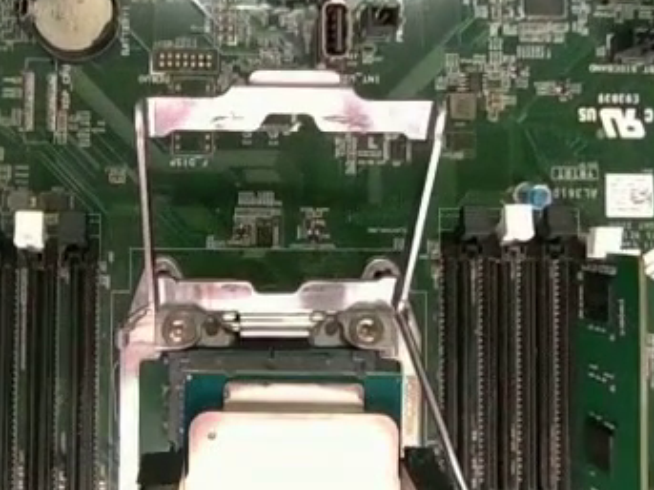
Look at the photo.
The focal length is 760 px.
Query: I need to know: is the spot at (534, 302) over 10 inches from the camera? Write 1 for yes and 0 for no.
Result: 0
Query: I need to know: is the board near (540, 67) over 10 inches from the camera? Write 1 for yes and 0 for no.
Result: 0
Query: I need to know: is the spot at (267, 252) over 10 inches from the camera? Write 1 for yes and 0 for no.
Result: 0
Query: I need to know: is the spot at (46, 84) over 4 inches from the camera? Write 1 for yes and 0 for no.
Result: 1
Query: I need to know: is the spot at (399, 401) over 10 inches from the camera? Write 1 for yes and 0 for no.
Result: 0
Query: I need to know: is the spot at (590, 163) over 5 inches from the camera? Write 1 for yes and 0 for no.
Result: 1
